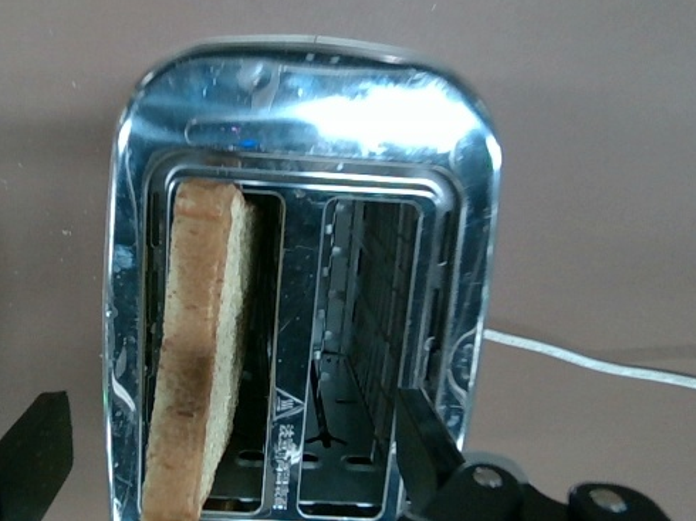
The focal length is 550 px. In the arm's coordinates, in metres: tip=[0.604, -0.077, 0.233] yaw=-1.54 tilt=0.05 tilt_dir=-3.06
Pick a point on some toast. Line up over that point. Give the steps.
Toast: at (199, 341)
Going straight down, the gripper lands at: (240, 333)
Offset right in the image ~ -0.012 m
Offset up in the image ~ 0.012 m
Image right, in the arm's axes = (cos(yaw), sin(yaw)) = (cos(-1.54), sin(-1.54)) = (0.031, -1.000)
Image up, in the arm's axes = (-sin(yaw), cos(yaw)) = (1.000, 0.031)
Move = offset right * image right + offset up * image up = -0.012 * (0.031, -1.000) + 0.012 * (1.000, 0.031) = (0.012, 0.012) m
Goal = tip + move = (0.604, -0.077) + (0.012, 0.012) = (0.616, -0.065) m
Distance to move = sqrt(0.012**2 + 0.012**2) = 0.017 m
Lined up before the move (within 0.02 m)? 0.017 < 0.02, so yes
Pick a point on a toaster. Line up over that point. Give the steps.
Toaster: at (303, 98)
Going straight down, the gripper lands at: (240, 333)
Offset right in the image ~ 0.024 m
Offset up in the image ~ 0.089 m
Image right, in the arm's axes = (cos(yaw), sin(yaw)) = (cos(-1.54), sin(-1.54)) = (0.031, -1.000)
Image up, in the arm's axes = (-sin(yaw), cos(yaw)) = (1.000, 0.031)
Move = offset right * image right + offset up * image up = 0.024 * (0.031, -1.000) + 0.089 * (1.000, 0.031) = (0.090, -0.021) m
Goal = tip + move = (0.604, -0.077) + (0.090, -0.021) = (0.694, -0.098) m
Distance to move = sqrt(0.090**2 + (-0.021)**2) = 0.092 m
Lined up before the move (within 0.02 m)? 0.092 >= 0.02, so no
